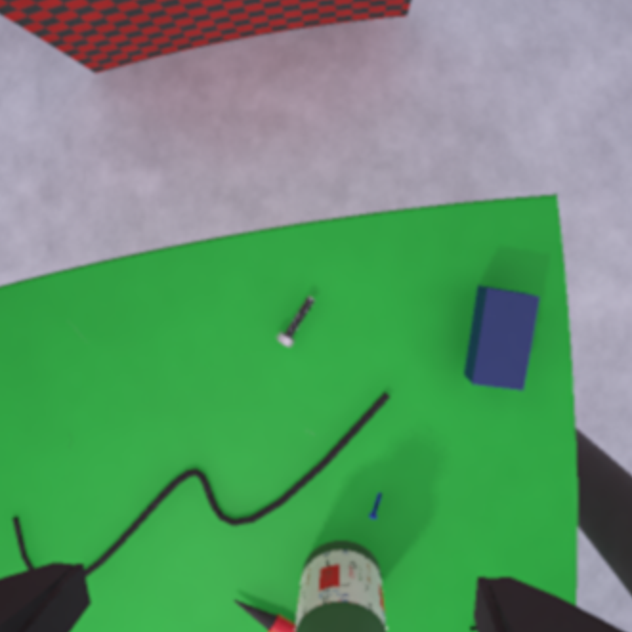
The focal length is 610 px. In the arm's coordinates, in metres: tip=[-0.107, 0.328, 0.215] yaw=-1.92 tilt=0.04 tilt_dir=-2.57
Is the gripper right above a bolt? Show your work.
Bolt: pixel (294, 323)
Going straight down, the gripper lands at: (324, 345)
Gap right in the image ≈ -0.018 m
Gap up in the image ≈ 0.016 m
Image right, in the arm's axes = (cos(yaw), sin(yaw)) = (cos(-1.92), sin(-1.92)) = (-0.342, -0.940)
Image up, in the arm's axes = (-sin(yaw), cos(yaw)) = (0.940, -0.342)
Move = gap right × image right + gap up × image up = -0.018 × (-0.342, -0.940) + 0.016 × (0.940, -0.342) = (0.021, 0.011) m
Goal = tip + move = (-0.107, 0.328) + (0.021, 0.011) = (-0.086, 0.339) m
Length of the move = √(0.021² + 0.011²) = 0.024 m
Lined up (within 0.02 m)? 0.024 ≥ 0.02, so no
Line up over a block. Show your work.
Block: pixel (501, 338)
Going straight down, the gripper lands at: (324, 345)
Gap right in the image ≈ 0.105 m
Gap up in the image ≈ 0.010 m
Image right, in the arm's axes = (cos(yaw), sin(yaw)) = (cos(-1.92), sin(-1.92)) = (-0.342, -0.940)
Image up, in the arm's axes = (-sin(yaw), cos(yaw)) = (0.940, -0.342)
Move = gap right × image right + gap up × image up = 0.105 × (-0.342, -0.940) + 0.010 × (0.940, -0.342) = (-0.027, -0.102) m
Goal = tip + move = (-0.107, 0.328) + (-0.027, -0.102) = (-0.134, 0.226) m
Length of the move = √((-0.027)² + (-0.102)²) = 0.106 m
Lined up to begin with (within 0.02 m)? 0.106 ≥ 0.02, so no
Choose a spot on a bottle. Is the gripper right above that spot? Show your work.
Bottle: pixel (340, 625)
Going straight down, the gripper lands at: (324, 345)
Gap right in the image ≈ 0.009 m
Gap up in the image ≈ -0.139 m
Image right, in the arm's axes = (cos(yaw), sin(yaw)) = (cos(-1.92), sin(-1.92)) = (-0.342, -0.940)
Image up, in the arm's axes = (-sin(yaw), cos(yaw)) = (0.940, -0.342)
Move = gap right × image right + gap up × image up = 0.009 × (-0.342, -0.940) + (-0.139) × (0.940, -0.342) = (-0.134, 0.039) m
Goal = tip + move = (-0.107, 0.328) + (-0.134, 0.039) = (-0.241, 0.367) m
Length of the move = √((-0.134)² + 0.039²) = 0.140 m
Lined up (within 0.02 m)? 0.140 ≥ 0.02, so no
